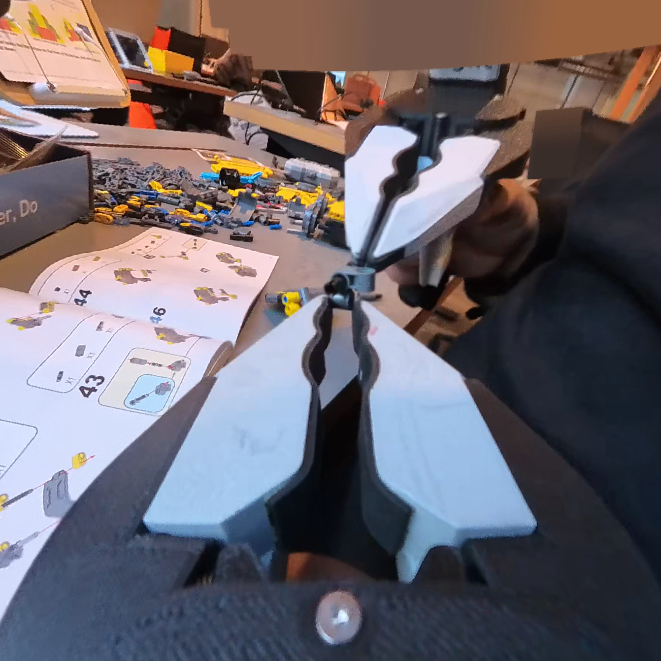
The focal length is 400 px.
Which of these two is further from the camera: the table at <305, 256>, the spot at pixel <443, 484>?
The table at <305, 256>.
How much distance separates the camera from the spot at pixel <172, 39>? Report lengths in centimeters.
388.4 cm.
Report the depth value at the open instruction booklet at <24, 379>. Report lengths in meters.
0.174 m.
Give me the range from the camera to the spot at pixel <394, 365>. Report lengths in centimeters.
9.9 cm.
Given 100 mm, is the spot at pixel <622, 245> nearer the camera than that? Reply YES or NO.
NO.
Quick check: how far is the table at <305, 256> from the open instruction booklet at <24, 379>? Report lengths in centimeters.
29.6 cm.
